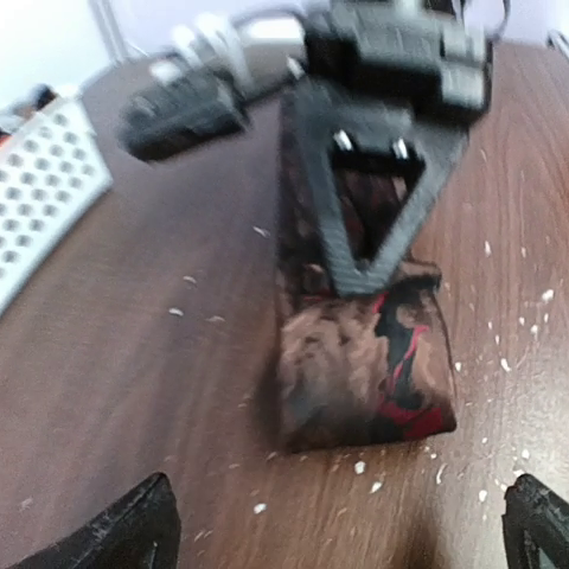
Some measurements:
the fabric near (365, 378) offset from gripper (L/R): Right by 0.7 cm.
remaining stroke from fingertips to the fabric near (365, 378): 3.3 cm.
